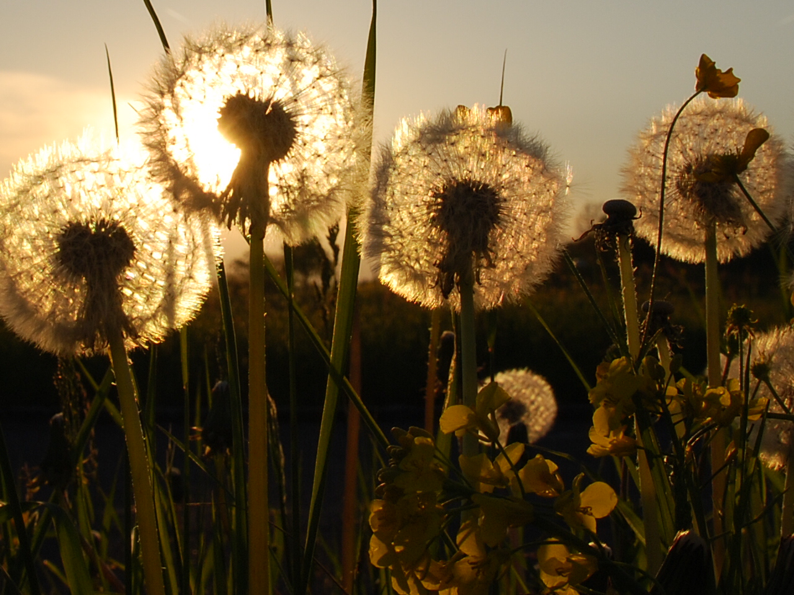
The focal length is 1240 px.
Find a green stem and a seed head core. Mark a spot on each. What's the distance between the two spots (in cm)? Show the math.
Green stem: pixel (714, 384), depth ≈ 28.8 cm
Seed head core: pixel (464, 228), depth ≈ 30.5 cm
Difference in the image plane ≈ 6.8 cm
Depth difference = 30.5 − 28.8 = 1.7 cm
Distance = √(difference in the image plane² + depth difference²) = √(6.8² + 1.7²) = 7.0 cm
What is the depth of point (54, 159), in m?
0.30
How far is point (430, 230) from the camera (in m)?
0.31
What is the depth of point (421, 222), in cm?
31.1
